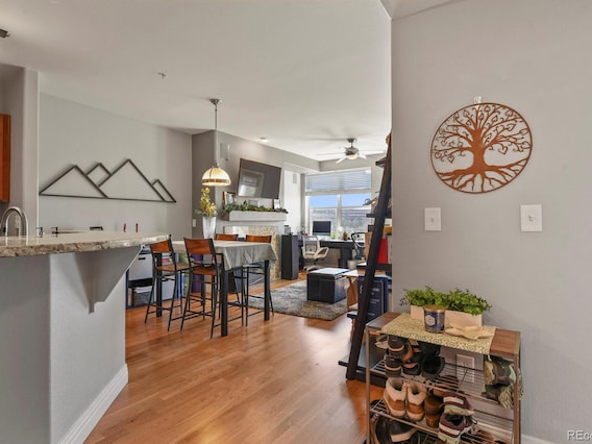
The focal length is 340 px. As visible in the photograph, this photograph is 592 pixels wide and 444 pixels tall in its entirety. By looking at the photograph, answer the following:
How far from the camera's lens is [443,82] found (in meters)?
1.83

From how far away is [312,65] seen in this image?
3.09 metres

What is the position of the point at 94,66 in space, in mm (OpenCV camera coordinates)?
(-1828, -1414, 3088)

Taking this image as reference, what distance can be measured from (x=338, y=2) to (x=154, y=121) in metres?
3.54

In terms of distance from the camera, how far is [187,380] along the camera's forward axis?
93.2 inches

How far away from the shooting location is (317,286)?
15.2 ft

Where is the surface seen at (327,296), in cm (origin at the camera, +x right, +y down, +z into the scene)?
(43, 101, 456)

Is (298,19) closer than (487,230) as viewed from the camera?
No

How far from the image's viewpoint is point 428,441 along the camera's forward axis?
60.7 inches

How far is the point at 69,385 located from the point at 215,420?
77 cm

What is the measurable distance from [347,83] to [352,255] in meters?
4.38

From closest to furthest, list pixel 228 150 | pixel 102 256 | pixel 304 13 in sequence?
pixel 102 256 → pixel 304 13 → pixel 228 150

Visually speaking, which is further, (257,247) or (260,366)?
(257,247)

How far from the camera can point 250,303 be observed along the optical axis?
4.55m

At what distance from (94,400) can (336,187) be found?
678 cm

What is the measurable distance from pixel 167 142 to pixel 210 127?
2.33ft

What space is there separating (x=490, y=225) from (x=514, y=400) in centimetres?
80

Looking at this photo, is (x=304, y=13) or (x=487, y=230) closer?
(x=487, y=230)

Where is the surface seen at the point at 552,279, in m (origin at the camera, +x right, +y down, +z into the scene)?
(1.21, 0.27, 1.56)

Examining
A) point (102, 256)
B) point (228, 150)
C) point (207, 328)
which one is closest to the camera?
point (102, 256)

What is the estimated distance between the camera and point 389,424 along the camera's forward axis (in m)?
1.59

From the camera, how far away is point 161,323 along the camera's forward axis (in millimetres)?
3680

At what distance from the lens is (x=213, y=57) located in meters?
2.94
